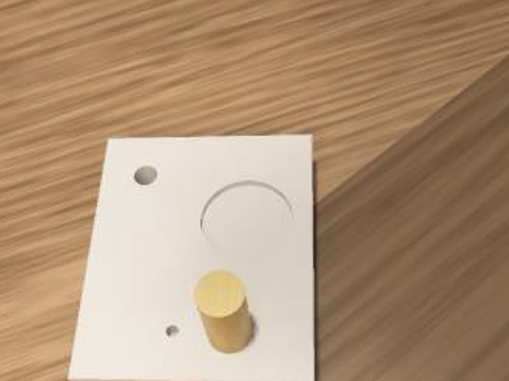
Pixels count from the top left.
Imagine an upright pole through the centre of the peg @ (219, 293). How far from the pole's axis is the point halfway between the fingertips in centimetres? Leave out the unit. 6.3
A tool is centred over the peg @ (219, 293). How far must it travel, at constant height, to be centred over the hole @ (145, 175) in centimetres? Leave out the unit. 7.6
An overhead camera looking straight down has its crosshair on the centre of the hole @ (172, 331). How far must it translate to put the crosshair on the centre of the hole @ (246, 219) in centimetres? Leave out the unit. 5.2
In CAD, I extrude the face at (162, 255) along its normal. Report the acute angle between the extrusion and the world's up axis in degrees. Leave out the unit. 0
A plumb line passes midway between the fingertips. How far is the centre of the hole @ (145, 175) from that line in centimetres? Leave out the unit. 13.8
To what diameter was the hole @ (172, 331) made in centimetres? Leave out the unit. 0.5
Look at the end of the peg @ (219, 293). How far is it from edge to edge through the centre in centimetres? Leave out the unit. 1.6
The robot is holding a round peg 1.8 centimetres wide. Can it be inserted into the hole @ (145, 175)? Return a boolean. False
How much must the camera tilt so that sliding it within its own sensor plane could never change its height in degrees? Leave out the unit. 33
